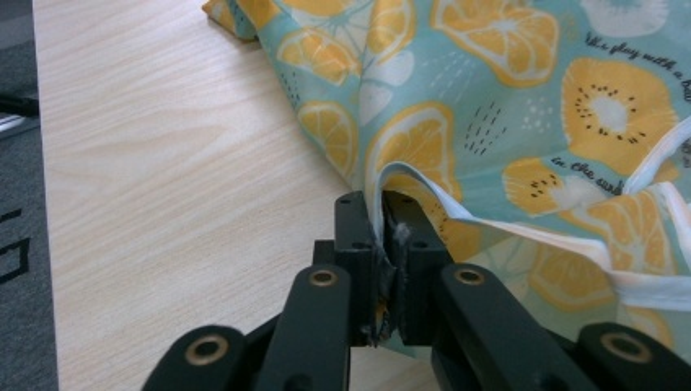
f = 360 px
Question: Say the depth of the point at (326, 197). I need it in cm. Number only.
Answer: 14.7

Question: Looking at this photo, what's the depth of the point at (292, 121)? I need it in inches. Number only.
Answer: 6.6

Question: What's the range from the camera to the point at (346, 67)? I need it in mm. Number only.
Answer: 157

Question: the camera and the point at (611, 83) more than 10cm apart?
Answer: yes

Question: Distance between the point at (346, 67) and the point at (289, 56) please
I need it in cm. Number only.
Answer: 2.8

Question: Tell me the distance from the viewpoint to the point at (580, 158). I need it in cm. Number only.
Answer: 13.3

